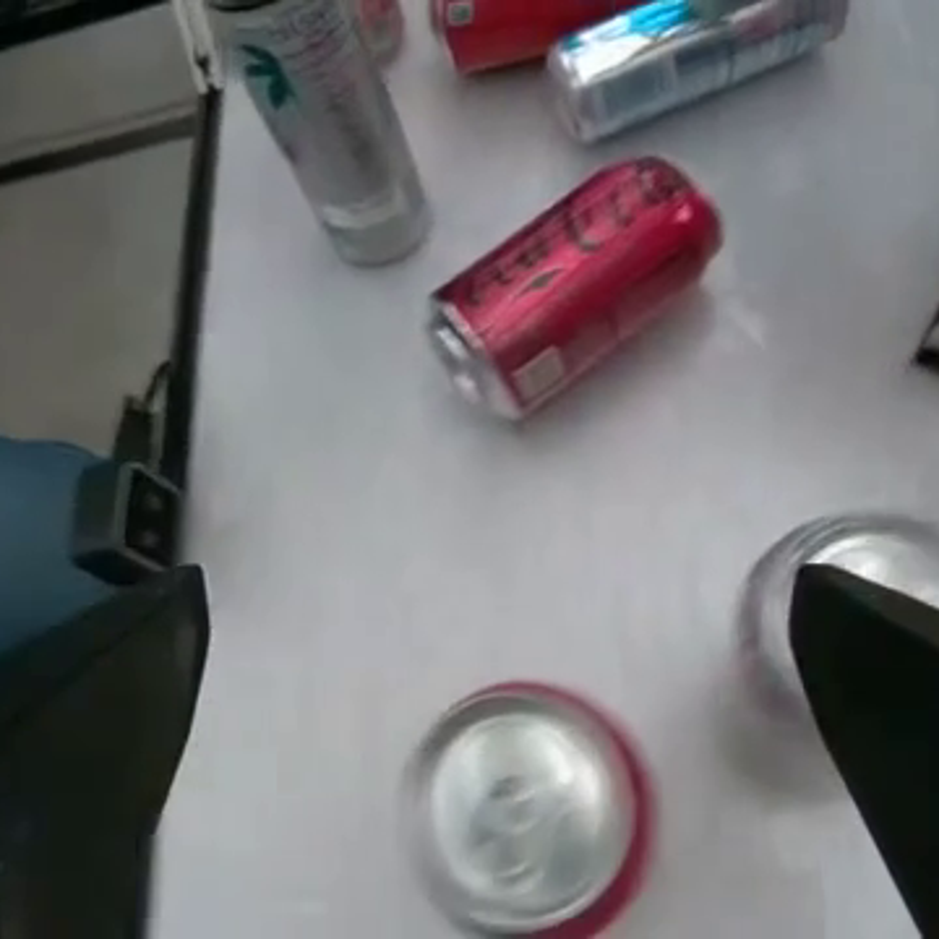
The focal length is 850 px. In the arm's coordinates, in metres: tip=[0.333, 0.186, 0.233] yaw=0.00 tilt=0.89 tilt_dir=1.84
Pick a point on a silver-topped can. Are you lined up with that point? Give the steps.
Silver-topped can: at (877, 551)
Spot straight below the gripper: (620, 757)
Gap right in the image: about 0.069 m
Gap up in the image: about 0.047 m
Image right, in the arm's axes = (cos(yaw), sin(yaw)) = (cos(0.00), sin(0.00)) = (1.000, 0.000)
Image up, in the arm's axes = (-sin(yaw), cos(yaw)) = (0.000, 1.000)
Move = gap right * image right + gap up * image up = 0.069 * (1.000, 0.000) + 0.047 * (0.000, 1.000) = (0.069, 0.047) m
Target = tip + move = (0.333, 0.186) + (0.069, 0.047) = (0.402, 0.233) m
Length of the move = sqrt(0.069^2 + 0.047^2) = 0.083 m
Lined up (within 0.02 m)? 0.083 >= 0.02, so no
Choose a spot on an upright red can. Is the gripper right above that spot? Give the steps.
Upright red can: at (522, 802)
Spot straight below the gripper: (620, 757)
Gap right in the image: about -0.024 m
Gap up in the image: about -0.010 m
Image right, in the arm's axes = (cos(yaw), sin(yaw)) = (cos(0.00), sin(0.00)) = (1.000, 0.000)
Image up, in the arm's axes = (-sin(yaw), cos(yaw)) = (0.000, 1.000)
Move = gap right * image right + gap up * image up = -0.024 * (1.000, 0.000) + (-0.010) * (0.000, 1.000) = (-0.024, -0.010) m
Target = tip + move = (0.333, 0.186) + (-0.024, -0.010) = (0.309, 0.176) m
Length of the move = sqrt((-0.024)^2 + (-0.010)^2) = 0.026 m
Lined up (within 0.02 m)? 0.026 >= 0.02, so no
